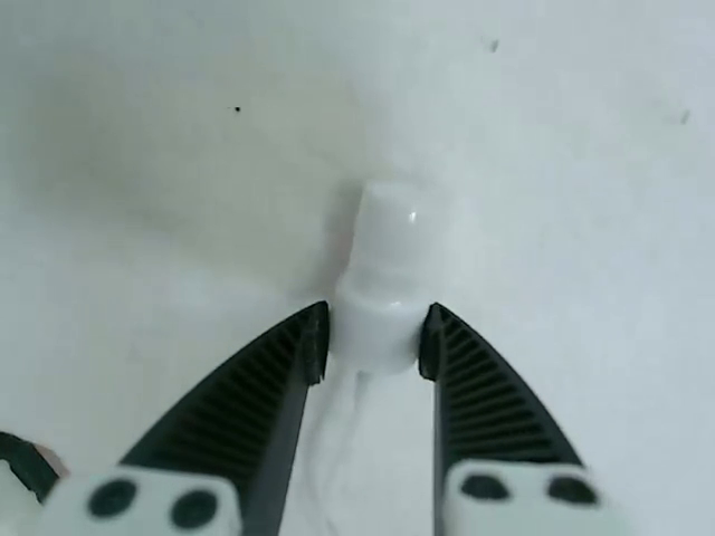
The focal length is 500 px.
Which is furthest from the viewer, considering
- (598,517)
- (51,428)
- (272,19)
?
(51,428)

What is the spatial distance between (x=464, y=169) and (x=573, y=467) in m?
0.07

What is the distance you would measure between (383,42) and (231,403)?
0.08 meters

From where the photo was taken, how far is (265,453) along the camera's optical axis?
88 mm

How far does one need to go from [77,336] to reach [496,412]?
0.394 feet

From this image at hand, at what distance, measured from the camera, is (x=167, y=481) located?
75mm

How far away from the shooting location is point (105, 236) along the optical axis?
0.13m

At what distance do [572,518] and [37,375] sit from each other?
0.503 feet

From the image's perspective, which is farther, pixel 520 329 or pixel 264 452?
pixel 520 329

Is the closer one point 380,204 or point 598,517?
point 598,517

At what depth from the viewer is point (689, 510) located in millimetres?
165

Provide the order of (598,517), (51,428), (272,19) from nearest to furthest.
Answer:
(598,517)
(272,19)
(51,428)

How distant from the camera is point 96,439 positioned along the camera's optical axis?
0.16 metres

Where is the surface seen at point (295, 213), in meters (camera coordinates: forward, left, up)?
(0.128, 0.018, 0.014)

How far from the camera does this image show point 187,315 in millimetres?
141

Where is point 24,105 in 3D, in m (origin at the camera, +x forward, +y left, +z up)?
(0.119, 0.081, 0.038)

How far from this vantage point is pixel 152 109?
11.8cm

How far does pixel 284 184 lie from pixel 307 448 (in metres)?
0.09

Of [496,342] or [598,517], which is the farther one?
[496,342]

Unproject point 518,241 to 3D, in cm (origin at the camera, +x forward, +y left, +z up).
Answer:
(12.8, -3.9, 0.7)

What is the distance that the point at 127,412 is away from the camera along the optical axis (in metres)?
0.16

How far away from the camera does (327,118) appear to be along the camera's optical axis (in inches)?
4.63

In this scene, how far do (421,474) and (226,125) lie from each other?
0.397 ft
